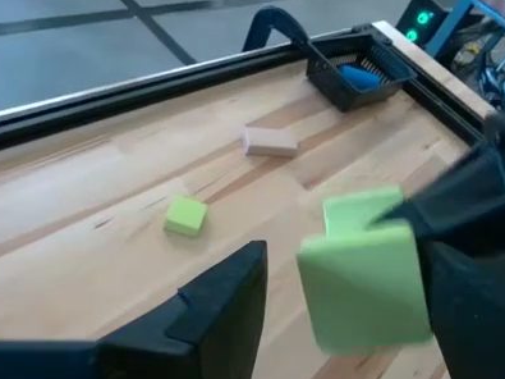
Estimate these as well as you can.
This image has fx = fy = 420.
the light green wooden block @ (x=365, y=282) - width (millimetres) ... 30
distance camera to the light green wooden block @ (x=365, y=282) (millimetres) ... 108
